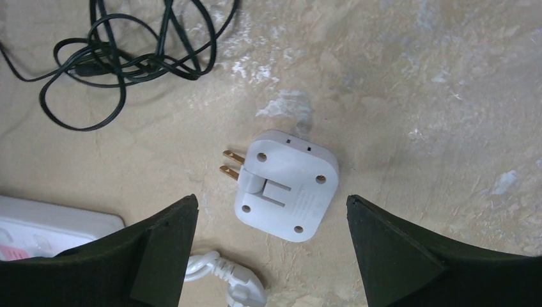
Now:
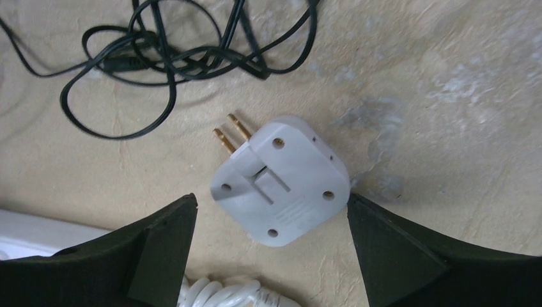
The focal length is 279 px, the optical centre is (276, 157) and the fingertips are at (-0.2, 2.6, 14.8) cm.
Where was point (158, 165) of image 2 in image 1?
[128, 153]
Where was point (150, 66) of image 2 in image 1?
[110, 71]
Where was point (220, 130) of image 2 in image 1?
[173, 121]
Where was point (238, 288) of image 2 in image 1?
[200, 257]
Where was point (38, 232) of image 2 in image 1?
[33, 213]
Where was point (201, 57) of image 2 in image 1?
[147, 63]
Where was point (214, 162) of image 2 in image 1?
[171, 150]
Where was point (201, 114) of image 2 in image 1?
[157, 109]
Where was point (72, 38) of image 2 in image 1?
[50, 49]
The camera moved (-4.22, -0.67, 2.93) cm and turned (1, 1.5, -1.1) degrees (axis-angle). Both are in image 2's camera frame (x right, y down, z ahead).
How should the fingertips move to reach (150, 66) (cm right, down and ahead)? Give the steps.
In image 1: (110, 71)
Lens distortion: small
With the camera's turn undone = (110, 71) rotated by (-1, -1.5, 1.1) degrees = (103, 72)
Parallax in x = 103 − 150 = -47 px
Pixels from centre = 103 − 276 = -173 px
Depth = (focal length × move right − pixels from centre × move ahead) / parallax = (279 × (-4.22) − (-173) × 2.93) / (-47) = (-1177.38 − (-506.89)) / (-47) = -670.49 / (-47) = 14.3 cm
Right of the camera = (x − centre x) × depth / focal length = (150 − 276) × 14.3 / 279 = -6.5 cm
Down from the camera = (y − centre y) × depth / focal length = (66 − 157) × 14.3 / 279 = -4.7 cm
Offset = (right, down, depth) − fingertips = (-6.5, -4.7, 14.3) − (-0.2, 2.6, 14.8) = (-6.3, -7.3, -0.5) cm
Between the fingers? no
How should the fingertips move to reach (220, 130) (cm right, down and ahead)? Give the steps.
In image 1: (173, 121)
Lens distortion: small
With the camera's turn undone = (173, 121) rotated by (-1, -1.5, 1.1) degrees = (166, 124)
Parallax in x = 166 − 220 = -54 px
Pixels from centre = 166 − 276 = -110 px
Depth = (focal length × move right − pixels from centre × move ahead) / parallax = (279 × (-4.22) − (-110) × 2.93) / (-54) = (-1177.38 − (-322.3)) / (-54) = -855.08 / (-54) = 15.8 cm
Right of the camera = (x − centre x) × depth / focal length = (220 − 276) × 15.8 / 279 = -3.2 cm
Down from the camera = (y − centre y) × depth / focal length = (130 − 157) × 15.8 / 279 = -1.5 cm
Offset = (right, down, depth) − fingertips = (-3.2, -1.5, 15.8) − (-0.2, 2.6, 14.8) = (-3.0, -4.1, 1.0) cm
Between the fingers? no
